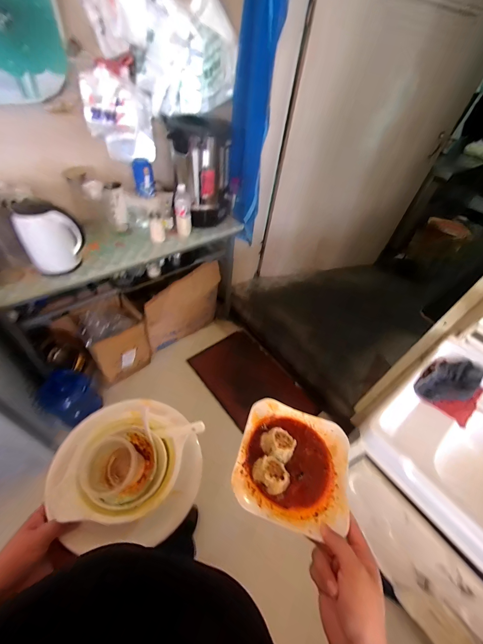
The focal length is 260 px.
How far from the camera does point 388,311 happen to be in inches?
70.19

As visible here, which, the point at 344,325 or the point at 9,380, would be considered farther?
the point at 344,325

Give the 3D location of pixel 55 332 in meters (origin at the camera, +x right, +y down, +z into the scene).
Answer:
(-0.993, 0.056, 1.390)

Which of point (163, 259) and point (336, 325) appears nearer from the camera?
point (163, 259)

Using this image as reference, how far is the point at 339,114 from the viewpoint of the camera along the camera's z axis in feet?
4.722

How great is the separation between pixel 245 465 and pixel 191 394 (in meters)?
1.550

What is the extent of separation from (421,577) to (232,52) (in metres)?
1.908

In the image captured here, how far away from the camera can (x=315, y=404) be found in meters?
1.635

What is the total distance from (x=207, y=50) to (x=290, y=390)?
180.9 centimetres

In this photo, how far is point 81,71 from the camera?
1.005 metres

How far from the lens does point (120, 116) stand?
44.01 inches

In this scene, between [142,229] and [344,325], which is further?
[344,325]

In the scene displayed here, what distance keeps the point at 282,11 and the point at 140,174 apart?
32.38 inches

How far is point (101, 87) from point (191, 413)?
1.780 m

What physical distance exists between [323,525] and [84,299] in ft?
4.512

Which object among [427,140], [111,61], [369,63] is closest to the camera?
[111,61]

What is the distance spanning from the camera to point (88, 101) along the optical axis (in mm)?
1051

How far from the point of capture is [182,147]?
3.869ft

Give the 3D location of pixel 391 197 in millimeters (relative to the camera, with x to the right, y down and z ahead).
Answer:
(1077, -892, 1868)

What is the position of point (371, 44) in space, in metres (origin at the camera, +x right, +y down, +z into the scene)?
(0.613, -1.308, 1.225)

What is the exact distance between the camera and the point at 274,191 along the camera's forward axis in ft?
5.387

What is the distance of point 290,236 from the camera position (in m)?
1.921

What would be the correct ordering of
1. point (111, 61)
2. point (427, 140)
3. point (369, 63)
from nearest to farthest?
point (111, 61) → point (369, 63) → point (427, 140)
